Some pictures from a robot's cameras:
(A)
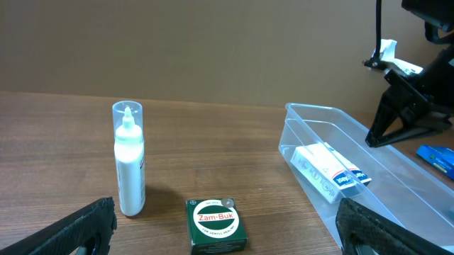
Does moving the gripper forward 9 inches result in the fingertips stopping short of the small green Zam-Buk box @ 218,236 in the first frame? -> No
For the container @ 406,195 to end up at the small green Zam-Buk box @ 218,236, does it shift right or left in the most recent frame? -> left
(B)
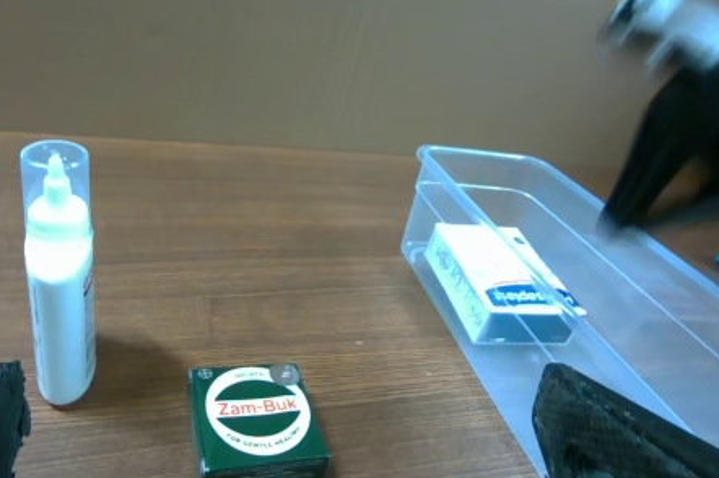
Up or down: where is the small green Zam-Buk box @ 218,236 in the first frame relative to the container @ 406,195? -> down
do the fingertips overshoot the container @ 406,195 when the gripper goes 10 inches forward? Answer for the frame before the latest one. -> Yes
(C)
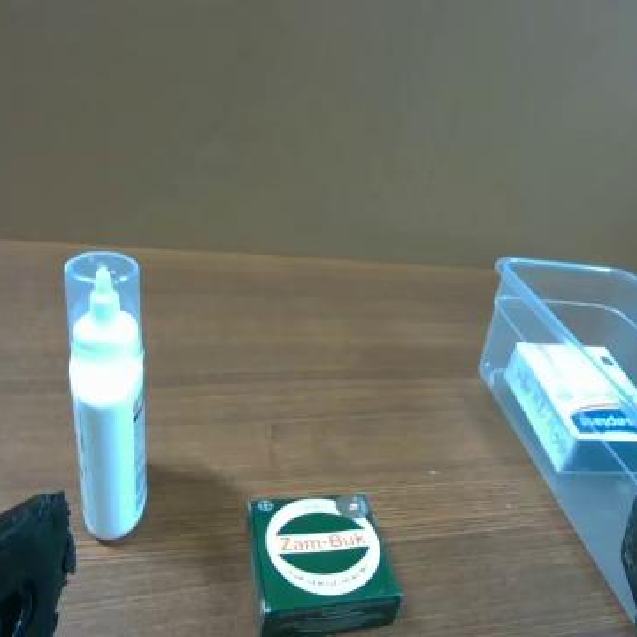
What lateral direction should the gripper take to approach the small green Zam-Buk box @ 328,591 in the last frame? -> left
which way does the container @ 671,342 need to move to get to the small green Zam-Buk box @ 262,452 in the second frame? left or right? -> left
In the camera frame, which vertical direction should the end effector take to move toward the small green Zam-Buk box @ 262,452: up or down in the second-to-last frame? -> down
